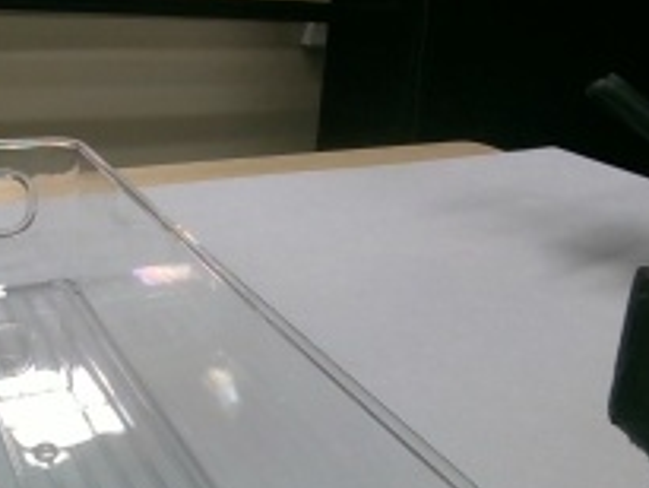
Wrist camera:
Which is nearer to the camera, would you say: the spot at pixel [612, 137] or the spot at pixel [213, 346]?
spot at pixel [213, 346]

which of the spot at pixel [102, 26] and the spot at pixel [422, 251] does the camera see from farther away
spot at pixel [102, 26]

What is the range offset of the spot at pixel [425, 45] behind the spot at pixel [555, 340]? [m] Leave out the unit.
1.23

